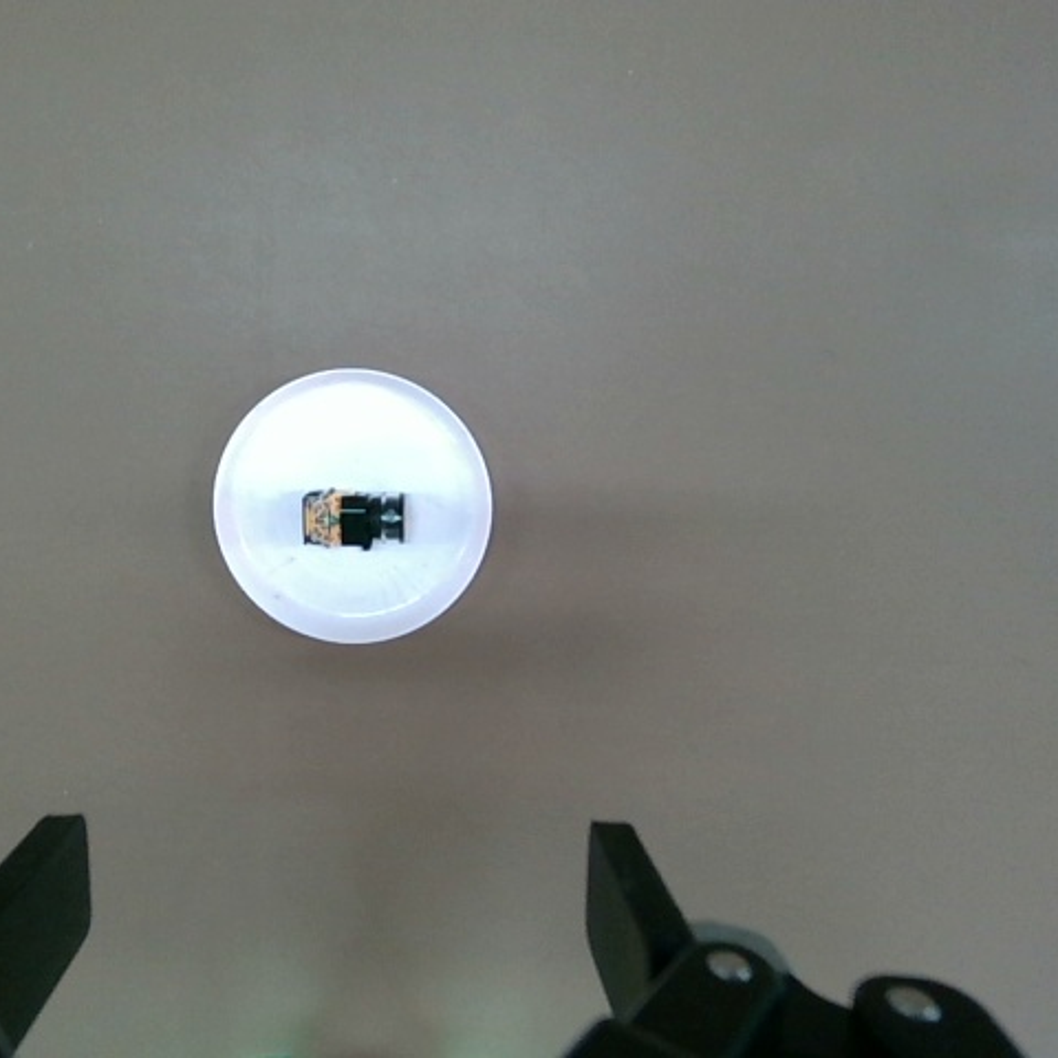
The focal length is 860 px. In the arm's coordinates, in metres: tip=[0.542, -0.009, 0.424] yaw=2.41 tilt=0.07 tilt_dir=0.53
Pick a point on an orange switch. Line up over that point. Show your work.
Orange switch: at (358, 521)
Where the gripper would land: (391, 513)
Error right in the image ≈ -0.021 m
Error up in the image ≈ -0.005 m
Image right, in the arm's axes = (cos(yaw), sin(yaw)) = (cos(2.41), sin(2.41)) = (-0.744, 0.668)
Image up, in the arm's axes = (-sin(yaw), cos(yaw)) = (-0.668, -0.744)
Move = error right × image right + error up × image up = -0.021 × (-0.744, 0.668) + (-0.005) × (-0.668, -0.744) = (0.019, -0.010) m
Target = tip + move = (0.542, -0.009) + (0.019, -0.010) = (0.561, -0.019) m
Length of the move = √(0.019² + (-0.010)²) = 0.021 m
Lined up before moving (within 0.02 m)? 0.021 ≥ 0.02, so no
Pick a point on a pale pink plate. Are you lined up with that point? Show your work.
Pale pink plate: at (272, 580)
Where the gripper would land: (391, 513)
Error right in the image ≈ -0.084 m
Error up in the image ≈ -0.050 m
Image right, in the arm's axes = (cos(yaw), sin(yaw)) = (cos(2.41), sin(2.41)) = (-0.744, 0.668)
Image up, in the arm's axes = (-sin(yaw), cos(yaw)) = (-0.668, -0.744)
Move = error right × image right + error up × image up = -0.084 × (-0.744, 0.668) + (-0.050) × (-0.668, -0.744) = (0.096, -0.019) m
Target = tip + move = (0.542, -0.009) + (0.096, -0.019) = (0.638, -0.028) m
Length of the move = √(0.096² + (-0.019)²) = 0.098 m
Lined up (within 0.02 m)? 0.098 ≥ 0.02, so no
